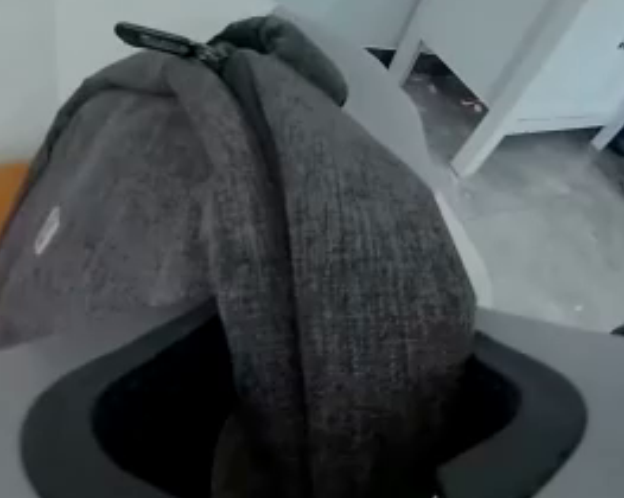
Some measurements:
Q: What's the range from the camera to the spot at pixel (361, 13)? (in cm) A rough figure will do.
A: 86 cm from the camera.
